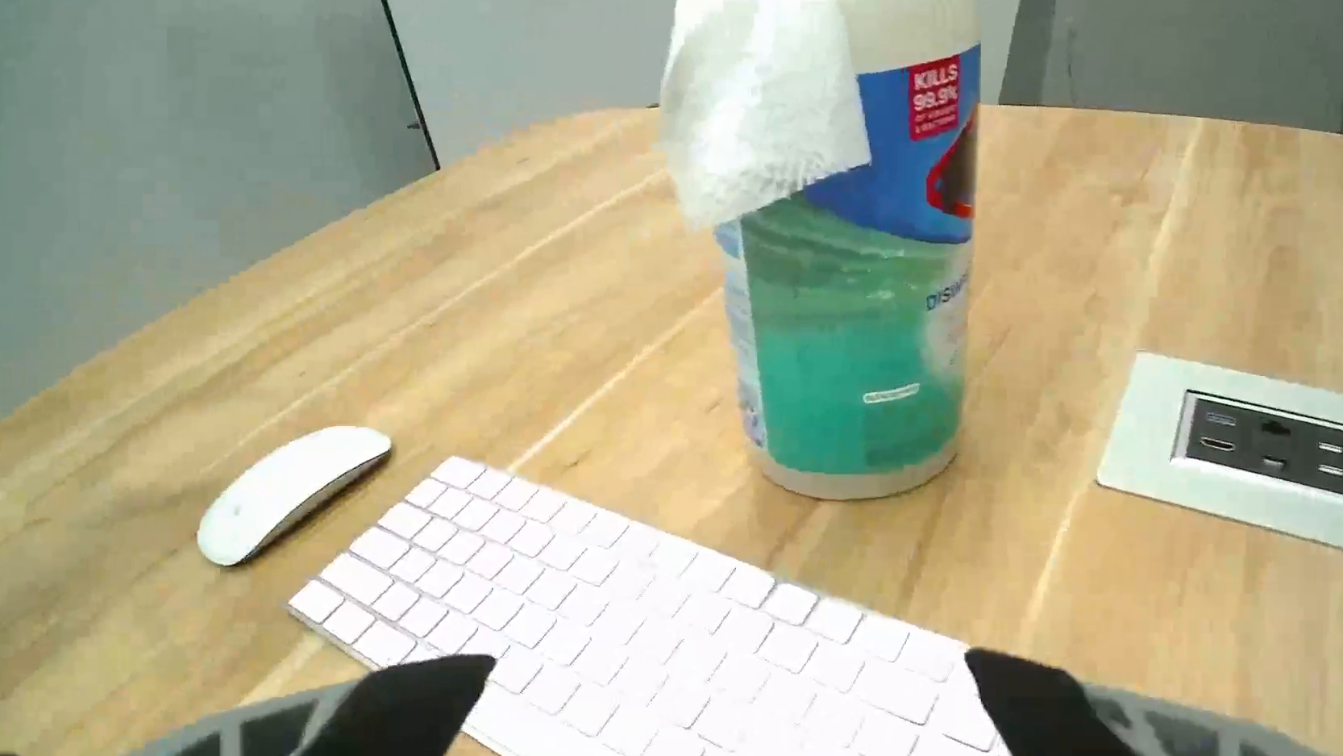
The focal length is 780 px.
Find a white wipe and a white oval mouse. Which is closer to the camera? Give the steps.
White wipe: pixel (775, 30), depth ≈ 23.1 cm
White oval mouse: pixel (302, 474), depth ≈ 40.4 cm
Depths: 23.1 < 40.4
Closer: white wipe
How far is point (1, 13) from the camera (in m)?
1.199
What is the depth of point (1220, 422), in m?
0.366
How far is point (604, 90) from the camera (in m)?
2.336
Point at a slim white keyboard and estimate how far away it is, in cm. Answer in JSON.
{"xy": [789, 741], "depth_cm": 25.9}
